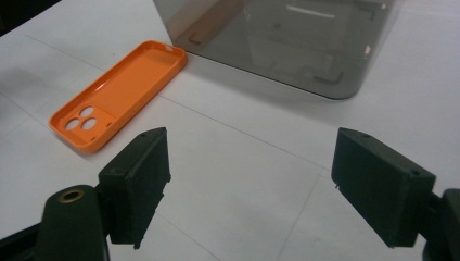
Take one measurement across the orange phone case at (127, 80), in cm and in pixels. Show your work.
Physical size ≈ 15.4 cm
Edges: (67, 140), (166, 44)
Apparent size = √((166 − 67)² + (140 − 44)²) = 138 px
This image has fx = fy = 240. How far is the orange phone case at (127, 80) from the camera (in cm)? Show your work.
Depth = focal length × physical size / apparent size = 240 × 15.4 / 138 = 26.8 cm
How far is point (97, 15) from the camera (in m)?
0.387
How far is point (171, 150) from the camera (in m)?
0.210
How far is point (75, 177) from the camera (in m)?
0.210
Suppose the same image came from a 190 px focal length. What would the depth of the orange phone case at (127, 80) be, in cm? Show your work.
Depth = focal length × physical size / apparent size = 190 × 15.4 / 138 = 21.2 cm
